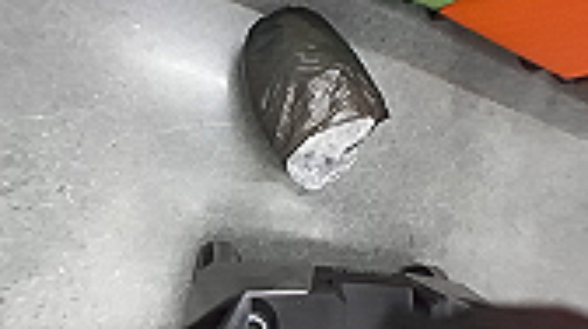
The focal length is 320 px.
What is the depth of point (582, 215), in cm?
130.2
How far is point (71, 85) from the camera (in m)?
0.638
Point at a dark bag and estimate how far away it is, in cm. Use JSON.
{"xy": [306, 89], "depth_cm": 60.1}
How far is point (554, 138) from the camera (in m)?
1.237
